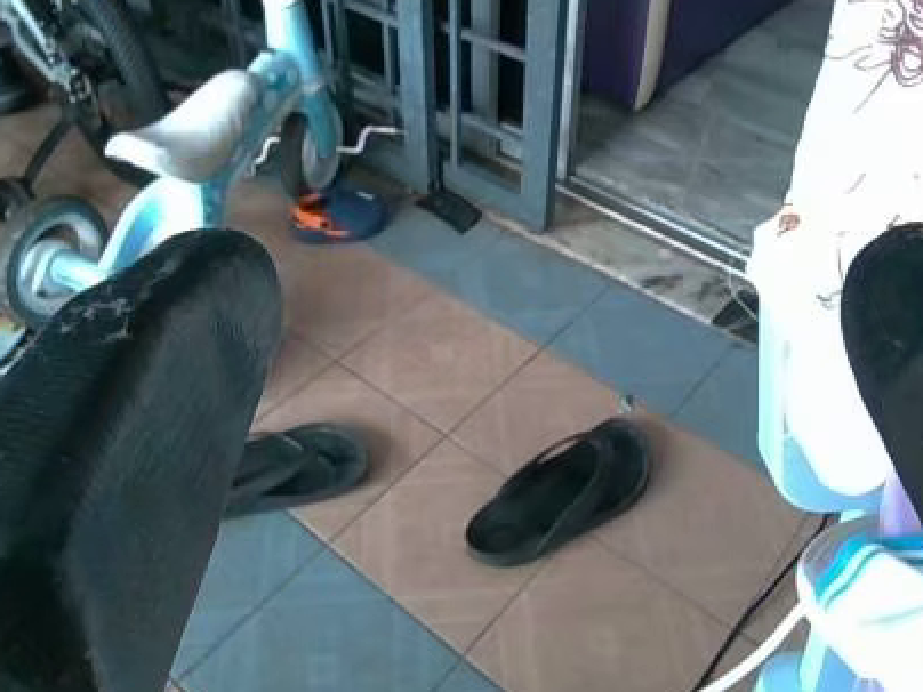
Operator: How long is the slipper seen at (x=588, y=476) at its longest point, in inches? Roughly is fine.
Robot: Around 9 in long.
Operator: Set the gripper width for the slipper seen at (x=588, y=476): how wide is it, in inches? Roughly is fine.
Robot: roughly 4 in
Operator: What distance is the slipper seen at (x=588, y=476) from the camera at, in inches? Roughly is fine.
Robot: 39 in.
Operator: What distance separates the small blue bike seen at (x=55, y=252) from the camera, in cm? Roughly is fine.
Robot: 116 cm, roughly.
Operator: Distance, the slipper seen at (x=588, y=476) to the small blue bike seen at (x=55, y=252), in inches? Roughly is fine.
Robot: I'd say 28 in.
